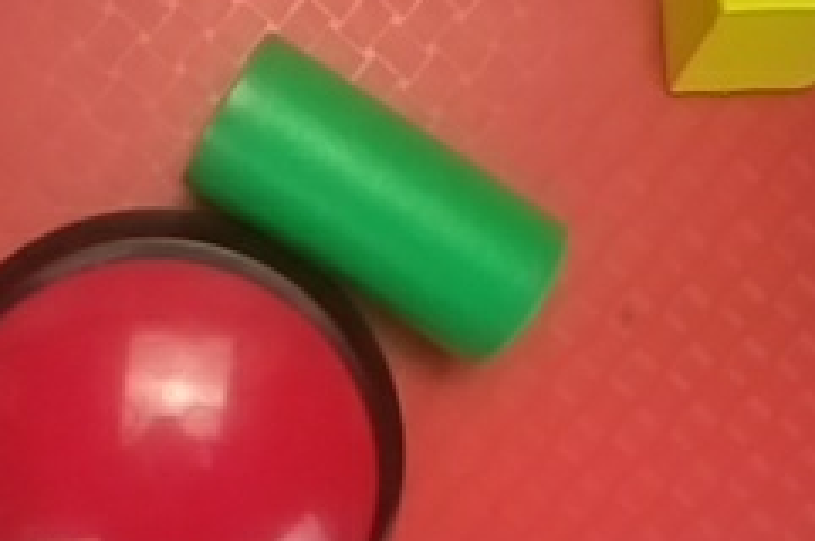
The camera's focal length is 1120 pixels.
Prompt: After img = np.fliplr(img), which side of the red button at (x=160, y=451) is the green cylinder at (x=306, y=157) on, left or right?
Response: left

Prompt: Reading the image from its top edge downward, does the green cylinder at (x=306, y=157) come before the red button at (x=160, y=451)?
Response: yes

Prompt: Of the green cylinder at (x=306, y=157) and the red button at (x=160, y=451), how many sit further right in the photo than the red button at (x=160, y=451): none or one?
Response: one

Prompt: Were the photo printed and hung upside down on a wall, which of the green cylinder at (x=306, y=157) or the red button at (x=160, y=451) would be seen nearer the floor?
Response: the green cylinder

